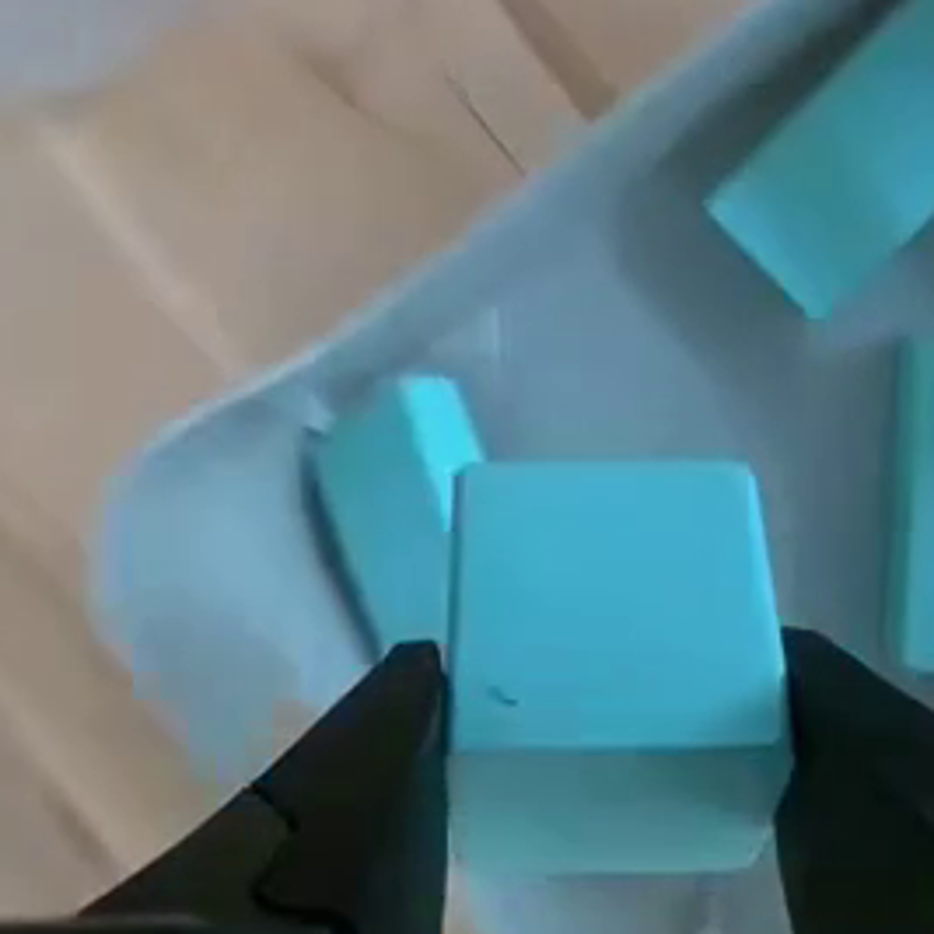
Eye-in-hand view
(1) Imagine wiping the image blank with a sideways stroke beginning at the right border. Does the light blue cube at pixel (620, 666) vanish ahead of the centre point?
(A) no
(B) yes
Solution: B
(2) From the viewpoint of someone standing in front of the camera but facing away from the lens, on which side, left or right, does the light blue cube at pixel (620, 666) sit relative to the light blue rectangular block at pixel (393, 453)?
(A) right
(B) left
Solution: A
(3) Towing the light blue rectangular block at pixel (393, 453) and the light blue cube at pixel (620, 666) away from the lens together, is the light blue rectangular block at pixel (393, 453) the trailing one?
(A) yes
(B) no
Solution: B
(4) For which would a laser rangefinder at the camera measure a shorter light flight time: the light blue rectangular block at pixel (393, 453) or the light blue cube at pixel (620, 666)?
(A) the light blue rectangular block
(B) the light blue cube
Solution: B
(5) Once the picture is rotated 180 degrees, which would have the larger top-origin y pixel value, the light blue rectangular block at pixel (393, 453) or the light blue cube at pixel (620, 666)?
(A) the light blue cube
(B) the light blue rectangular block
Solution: B
